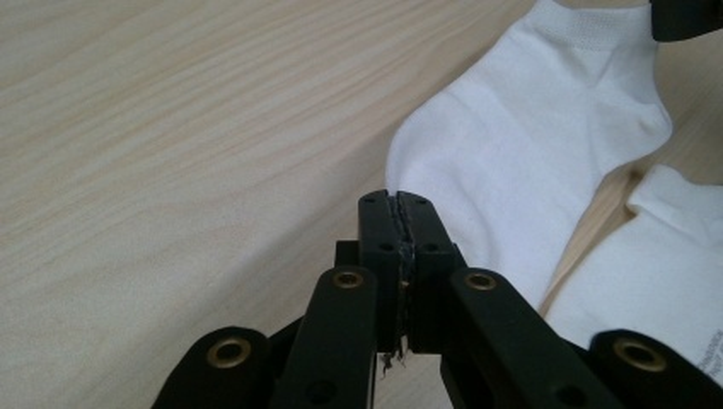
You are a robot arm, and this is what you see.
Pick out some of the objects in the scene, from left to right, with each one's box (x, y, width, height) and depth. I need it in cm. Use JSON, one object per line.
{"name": "white sock", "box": [387, 0, 285, 307], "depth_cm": 15.4}
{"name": "white sock", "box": [547, 165, 176, 220], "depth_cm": 16.9}

